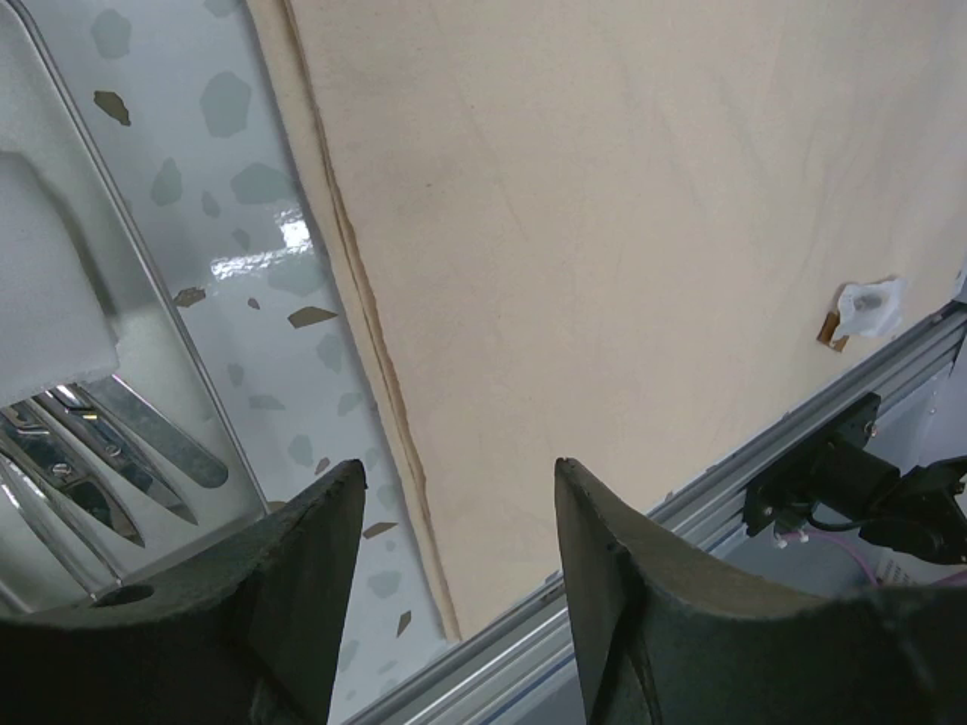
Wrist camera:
Prompt: How much approach distance remains between the fingertips and the cloth at (55, 333)?
Response: 4 cm

Prompt: Give the lateral move that would center the gripper on the cloth at (55, 333).
Response: left 12 cm

